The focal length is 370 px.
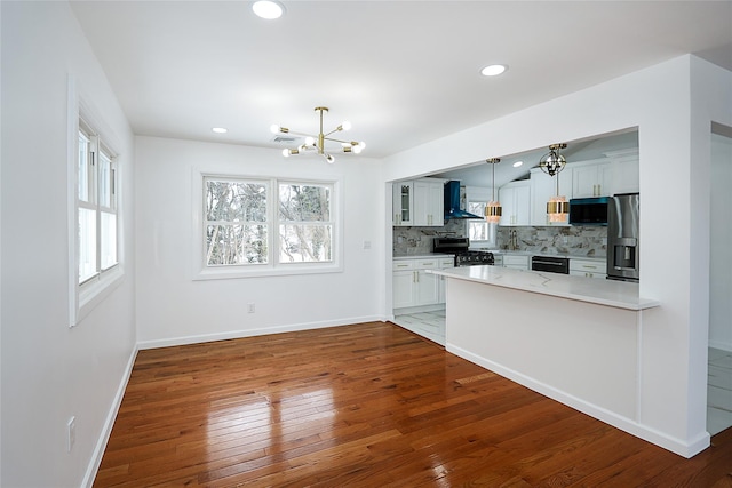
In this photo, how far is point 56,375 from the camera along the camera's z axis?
1561mm

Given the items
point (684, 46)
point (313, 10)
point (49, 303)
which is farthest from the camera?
point (684, 46)

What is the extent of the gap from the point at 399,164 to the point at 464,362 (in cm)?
277

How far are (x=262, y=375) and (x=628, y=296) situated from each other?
3.15 metres

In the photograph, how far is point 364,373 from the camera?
364cm

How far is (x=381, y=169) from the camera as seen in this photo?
18.7ft

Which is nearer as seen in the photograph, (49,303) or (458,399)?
(49,303)

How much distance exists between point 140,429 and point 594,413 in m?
3.31

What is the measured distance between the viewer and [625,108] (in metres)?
2.63

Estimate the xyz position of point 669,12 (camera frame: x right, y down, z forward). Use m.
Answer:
(1.56, -1.19, 1.91)

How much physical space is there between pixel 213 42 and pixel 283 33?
1.45 ft

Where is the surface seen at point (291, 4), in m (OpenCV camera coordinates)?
(-0.37, -1.17, 1.82)

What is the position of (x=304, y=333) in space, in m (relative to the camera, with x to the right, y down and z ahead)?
(-0.83, 1.21, 5.05)

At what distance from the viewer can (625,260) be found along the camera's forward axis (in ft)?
15.2

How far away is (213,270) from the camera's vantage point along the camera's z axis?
4.75 metres

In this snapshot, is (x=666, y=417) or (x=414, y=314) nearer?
(x=666, y=417)

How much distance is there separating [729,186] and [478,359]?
334cm

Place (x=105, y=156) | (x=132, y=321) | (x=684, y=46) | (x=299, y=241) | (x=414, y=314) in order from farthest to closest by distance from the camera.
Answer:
(x=414, y=314)
(x=299, y=241)
(x=132, y=321)
(x=105, y=156)
(x=684, y=46)

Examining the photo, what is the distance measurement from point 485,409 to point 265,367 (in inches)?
84.9

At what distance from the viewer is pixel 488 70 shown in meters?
2.58

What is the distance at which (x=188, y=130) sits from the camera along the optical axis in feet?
13.4

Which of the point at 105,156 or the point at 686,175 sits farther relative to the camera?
the point at 105,156

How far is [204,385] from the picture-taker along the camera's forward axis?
11.1 feet
